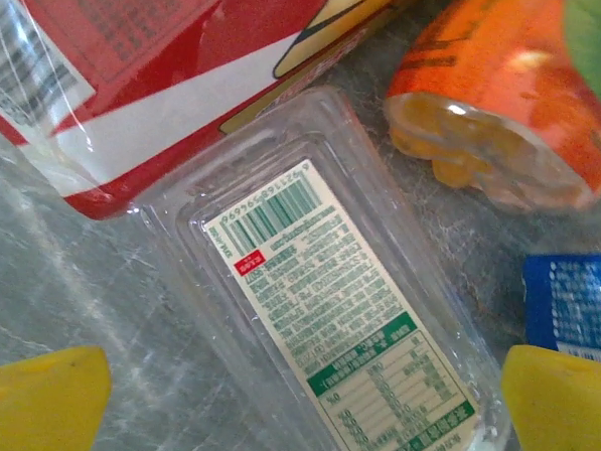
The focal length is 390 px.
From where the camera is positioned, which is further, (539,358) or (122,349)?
(122,349)

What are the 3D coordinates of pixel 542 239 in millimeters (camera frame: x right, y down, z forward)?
(92, 5, 149)

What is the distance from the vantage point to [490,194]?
0.124 m

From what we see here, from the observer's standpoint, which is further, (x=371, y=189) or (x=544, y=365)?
(x=371, y=189)

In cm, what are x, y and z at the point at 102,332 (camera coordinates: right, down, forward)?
(-7.0, 3.8, 13.9)

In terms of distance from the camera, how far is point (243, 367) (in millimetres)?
144

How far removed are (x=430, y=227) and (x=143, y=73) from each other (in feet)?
0.354

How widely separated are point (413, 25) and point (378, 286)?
9.5 centimetres

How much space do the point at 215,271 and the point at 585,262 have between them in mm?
115

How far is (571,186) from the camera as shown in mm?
94

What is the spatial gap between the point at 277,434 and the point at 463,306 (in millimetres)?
84

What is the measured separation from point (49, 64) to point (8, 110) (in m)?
0.012

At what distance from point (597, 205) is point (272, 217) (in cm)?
12.5

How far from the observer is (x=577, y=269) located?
0.364 ft

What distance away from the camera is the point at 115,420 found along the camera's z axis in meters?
0.142

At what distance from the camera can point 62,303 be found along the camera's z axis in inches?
5.40

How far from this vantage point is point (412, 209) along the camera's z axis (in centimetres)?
14.4

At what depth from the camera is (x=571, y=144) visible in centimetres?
8.5

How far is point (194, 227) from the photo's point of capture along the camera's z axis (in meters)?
0.139

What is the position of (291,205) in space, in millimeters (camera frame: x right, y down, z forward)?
(-3, -7, 141)

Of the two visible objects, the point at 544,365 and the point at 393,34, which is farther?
the point at 393,34
